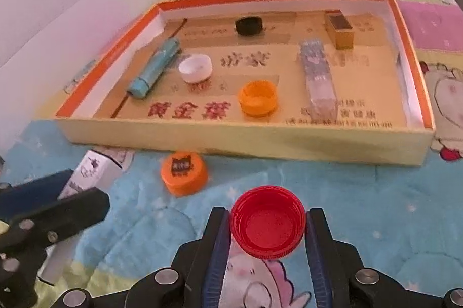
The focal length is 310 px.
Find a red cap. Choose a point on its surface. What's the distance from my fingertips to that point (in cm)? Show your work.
Where the fingertips would meet: at (272, 221), depth ≈ 12.9 cm
Red cap: at (268, 217), depth ≈ 12.7 cm
Forward = object depth − fingertip depth = 12.7 − 12.9 = -0.2 cm
Right of the fingertips ≈ -0.2 cm
Down from the fingertips ≈ -0.2 cm
Distance = √(forward² + right² + down²) = √((-0.2)² + (-0.2)² + (-0.2)²) = 0.3 cm
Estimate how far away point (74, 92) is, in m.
0.254
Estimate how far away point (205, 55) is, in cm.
28.4
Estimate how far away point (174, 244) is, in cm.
17.4
